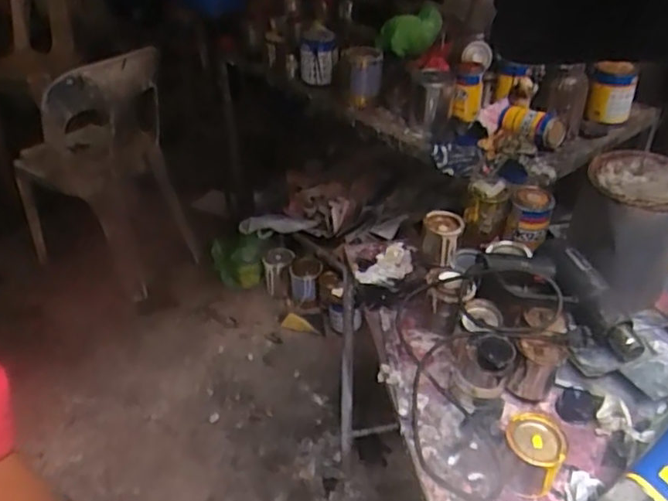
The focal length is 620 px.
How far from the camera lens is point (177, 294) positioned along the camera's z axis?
2.262m

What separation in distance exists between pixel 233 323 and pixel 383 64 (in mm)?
999

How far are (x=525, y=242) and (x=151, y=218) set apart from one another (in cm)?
168.6

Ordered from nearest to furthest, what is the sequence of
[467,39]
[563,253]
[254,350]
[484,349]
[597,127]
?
[484,349] < [563,253] < [597,127] < [467,39] < [254,350]

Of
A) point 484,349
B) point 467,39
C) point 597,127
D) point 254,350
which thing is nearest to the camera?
point 484,349

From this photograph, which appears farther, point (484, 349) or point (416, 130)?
point (416, 130)

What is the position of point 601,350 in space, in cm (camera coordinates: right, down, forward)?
(37.6, 14.1, 85.0)

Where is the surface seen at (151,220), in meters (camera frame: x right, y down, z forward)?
(-0.692, -0.113, 2.371)

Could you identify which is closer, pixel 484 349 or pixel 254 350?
pixel 484 349

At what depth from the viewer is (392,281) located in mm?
1069

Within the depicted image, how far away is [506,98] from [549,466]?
40.42 inches

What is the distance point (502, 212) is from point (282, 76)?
104.5 cm

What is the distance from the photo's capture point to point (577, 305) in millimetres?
874

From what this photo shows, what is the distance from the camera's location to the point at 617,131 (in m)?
1.448

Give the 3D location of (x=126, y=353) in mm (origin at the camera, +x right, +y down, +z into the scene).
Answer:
(-683, 341, 2064)

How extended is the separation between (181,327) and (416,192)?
91.0cm

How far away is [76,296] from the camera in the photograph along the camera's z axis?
2432 mm

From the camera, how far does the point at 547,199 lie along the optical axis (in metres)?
1.015

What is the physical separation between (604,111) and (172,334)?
148.2 cm

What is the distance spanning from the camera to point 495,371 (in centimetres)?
80.5

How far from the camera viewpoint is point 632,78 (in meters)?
1.423

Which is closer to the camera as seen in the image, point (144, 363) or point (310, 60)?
point (310, 60)

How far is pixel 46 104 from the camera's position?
1865 mm
